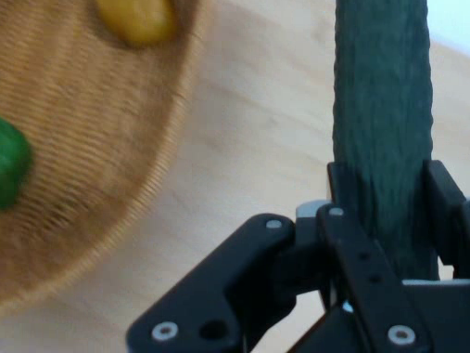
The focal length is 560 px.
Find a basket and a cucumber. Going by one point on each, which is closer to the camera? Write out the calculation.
Basket: at (102, 186), depth ≈ 41.4 cm
Cucumber: at (385, 92), depth ≈ 19.2 cm
Comparison: 19.2 < 41.4
Closer: cucumber
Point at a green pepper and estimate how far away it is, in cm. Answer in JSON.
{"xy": [11, 163], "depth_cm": 36.5}
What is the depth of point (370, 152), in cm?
18.8
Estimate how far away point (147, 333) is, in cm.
10.1
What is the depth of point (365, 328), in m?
0.096
